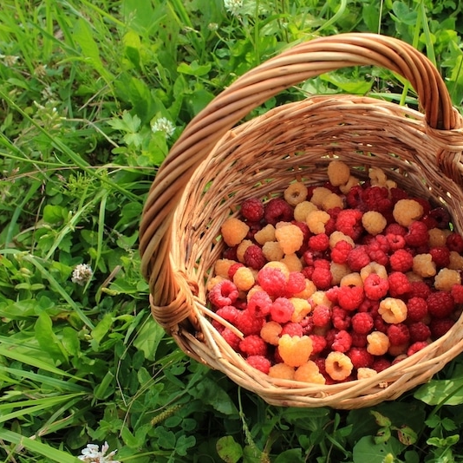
1. I want to know how far the woven basket handle is from the camera. In cm, please.
About 56.3 centimeters
2. distance from camera to the pile of raspberries, in cm?
About 74.8 centimeters
3. Determine whether pixel <323, 259> is positioned at a distance of less than 100 centimeters from the camera. Answer yes or no.
Yes
